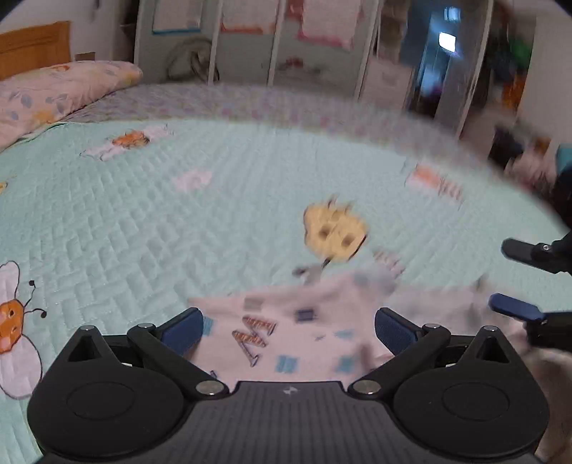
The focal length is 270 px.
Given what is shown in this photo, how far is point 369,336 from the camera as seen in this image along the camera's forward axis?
0.170m

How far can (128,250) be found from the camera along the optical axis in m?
0.208

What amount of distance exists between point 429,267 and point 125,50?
276.4cm

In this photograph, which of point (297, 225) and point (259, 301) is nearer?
point (259, 301)

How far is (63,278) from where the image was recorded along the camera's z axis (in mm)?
168

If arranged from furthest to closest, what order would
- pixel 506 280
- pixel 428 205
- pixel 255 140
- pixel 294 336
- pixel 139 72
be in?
1. pixel 139 72
2. pixel 255 140
3. pixel 428 205
4. pixel 506 280
5. pixel 294 336

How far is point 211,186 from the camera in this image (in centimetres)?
30.8

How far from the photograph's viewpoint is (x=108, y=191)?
272mm

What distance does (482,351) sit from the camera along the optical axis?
7.1 centimetres

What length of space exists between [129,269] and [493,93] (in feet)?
9.602

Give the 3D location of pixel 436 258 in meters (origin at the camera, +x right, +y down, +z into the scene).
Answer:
(0.162, 0.012, 0.264)

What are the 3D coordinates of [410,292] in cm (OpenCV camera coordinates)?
(10.6, 3.9, 21.6)

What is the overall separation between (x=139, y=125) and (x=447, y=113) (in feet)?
9.197

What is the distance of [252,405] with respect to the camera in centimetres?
5.4

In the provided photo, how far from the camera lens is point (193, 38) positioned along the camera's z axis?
59.26 inches

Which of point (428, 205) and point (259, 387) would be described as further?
point (428, 205)

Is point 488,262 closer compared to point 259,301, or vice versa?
point 259,301

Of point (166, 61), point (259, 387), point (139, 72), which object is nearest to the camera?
point (259, 387)

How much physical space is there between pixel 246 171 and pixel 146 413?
1.094 ft

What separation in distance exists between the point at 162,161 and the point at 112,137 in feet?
0.694

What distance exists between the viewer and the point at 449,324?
18.5 cm

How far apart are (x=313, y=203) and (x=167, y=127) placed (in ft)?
1.228

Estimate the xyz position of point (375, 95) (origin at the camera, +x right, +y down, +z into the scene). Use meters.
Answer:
(0.701, -1.232, 1.840)
